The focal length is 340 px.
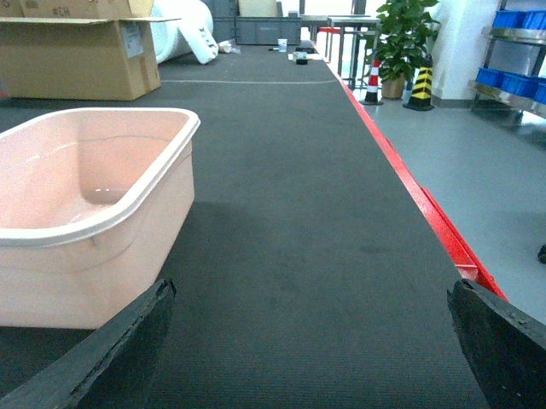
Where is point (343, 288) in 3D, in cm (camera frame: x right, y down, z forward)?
(7.7, 9.1, 40.5)

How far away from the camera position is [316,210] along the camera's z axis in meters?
0.56

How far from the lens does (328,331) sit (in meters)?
0.35

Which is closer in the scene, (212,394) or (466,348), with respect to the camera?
(466,348)

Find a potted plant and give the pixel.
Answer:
(401,43)

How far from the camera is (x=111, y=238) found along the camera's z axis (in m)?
0.28

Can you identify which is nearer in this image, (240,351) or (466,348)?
(466,348)

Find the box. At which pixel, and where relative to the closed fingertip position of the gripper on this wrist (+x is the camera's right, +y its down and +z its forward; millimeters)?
(86, 256), offset (-162, 13, 169)

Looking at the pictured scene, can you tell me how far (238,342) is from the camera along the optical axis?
342 millimetres

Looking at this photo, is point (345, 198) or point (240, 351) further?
point (345, 198)

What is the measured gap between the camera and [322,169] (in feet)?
2.30

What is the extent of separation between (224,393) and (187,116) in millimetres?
370

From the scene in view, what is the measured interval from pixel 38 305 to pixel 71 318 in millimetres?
30

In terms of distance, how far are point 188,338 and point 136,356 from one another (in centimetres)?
28.5

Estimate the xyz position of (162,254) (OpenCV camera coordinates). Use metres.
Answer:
(-0.141, 0.052, 0.415)

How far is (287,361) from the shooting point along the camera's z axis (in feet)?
1.07

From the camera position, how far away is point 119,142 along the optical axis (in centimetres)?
53.1

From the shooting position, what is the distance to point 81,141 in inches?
20.71

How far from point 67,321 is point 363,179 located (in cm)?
52.7
